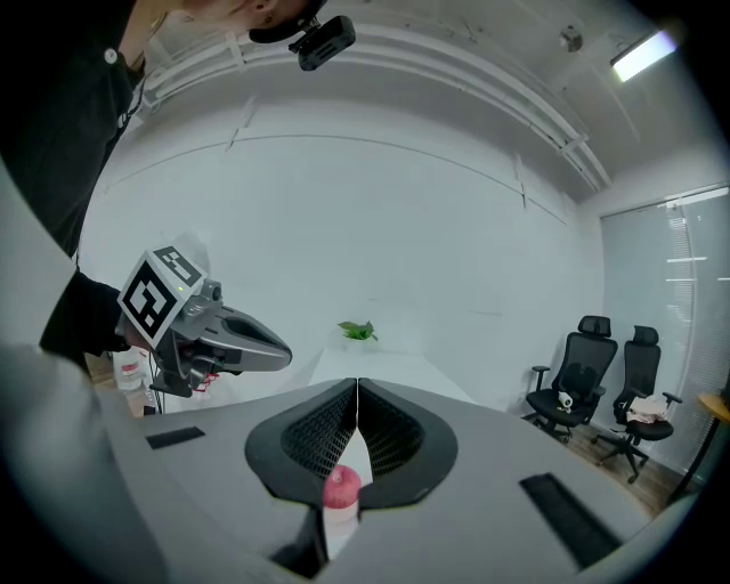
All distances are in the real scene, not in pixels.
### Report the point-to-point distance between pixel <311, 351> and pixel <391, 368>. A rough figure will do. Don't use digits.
forty-nine centimetres

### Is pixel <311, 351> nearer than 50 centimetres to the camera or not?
no

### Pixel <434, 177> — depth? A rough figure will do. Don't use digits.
one hundred two centimetres

